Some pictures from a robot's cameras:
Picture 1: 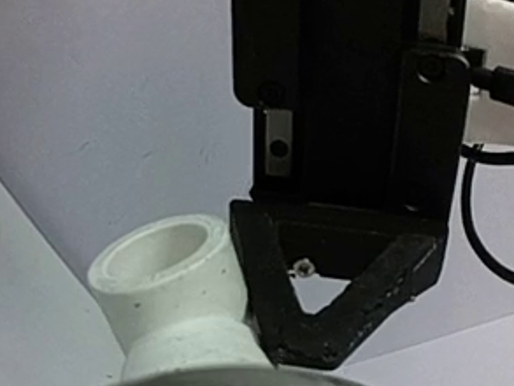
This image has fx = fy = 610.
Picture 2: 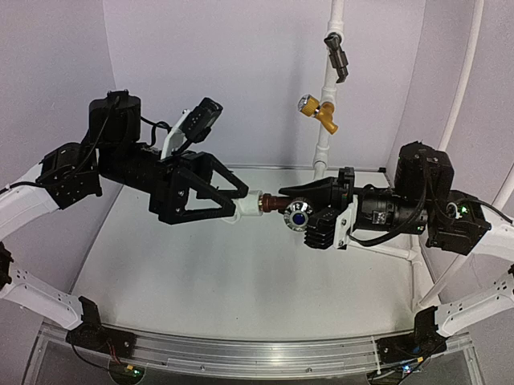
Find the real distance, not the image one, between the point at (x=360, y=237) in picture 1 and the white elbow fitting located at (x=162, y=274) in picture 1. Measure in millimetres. 68
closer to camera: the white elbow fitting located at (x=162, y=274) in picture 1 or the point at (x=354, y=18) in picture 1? white elbow fitting located at (x=162, y=274) in picture 1
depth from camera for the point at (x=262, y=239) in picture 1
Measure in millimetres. 163
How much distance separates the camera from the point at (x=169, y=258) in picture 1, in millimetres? 134
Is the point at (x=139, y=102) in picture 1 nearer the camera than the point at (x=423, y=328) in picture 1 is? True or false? True.
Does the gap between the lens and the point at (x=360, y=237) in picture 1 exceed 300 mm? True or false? False.
